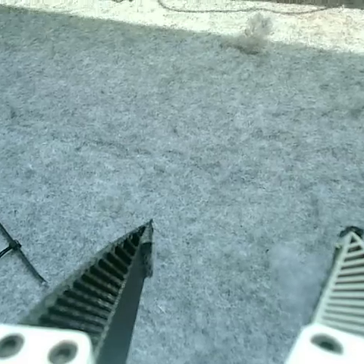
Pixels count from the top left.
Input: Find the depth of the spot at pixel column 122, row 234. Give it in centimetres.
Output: 19.9 centimetres
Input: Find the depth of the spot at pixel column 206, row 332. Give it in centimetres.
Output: 16.9 centimetres
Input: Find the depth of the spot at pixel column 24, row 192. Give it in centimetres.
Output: 21.9 centimetres
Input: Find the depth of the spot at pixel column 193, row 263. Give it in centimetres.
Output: 18.7 centimetres
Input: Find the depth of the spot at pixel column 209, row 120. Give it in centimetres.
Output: 24.0 centimetres
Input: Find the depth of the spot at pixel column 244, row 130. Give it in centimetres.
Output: 23.3 centimetres
